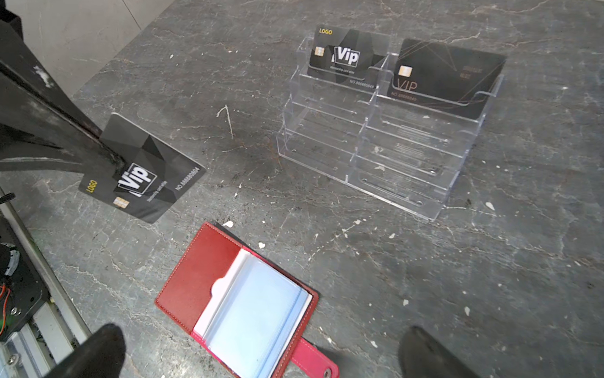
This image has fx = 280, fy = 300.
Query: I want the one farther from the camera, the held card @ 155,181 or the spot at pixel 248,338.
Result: the spot at pixel 248,338
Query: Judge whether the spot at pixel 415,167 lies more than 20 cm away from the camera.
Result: Yes.
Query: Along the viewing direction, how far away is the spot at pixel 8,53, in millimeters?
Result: The spot at pixel 8,53 sits about 115 mm away.
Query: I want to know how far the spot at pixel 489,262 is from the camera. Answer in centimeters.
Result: 30.3 cm, roughly.
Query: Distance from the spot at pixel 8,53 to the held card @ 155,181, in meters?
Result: Around 0.089 m.
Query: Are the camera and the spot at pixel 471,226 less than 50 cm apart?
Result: Yes.
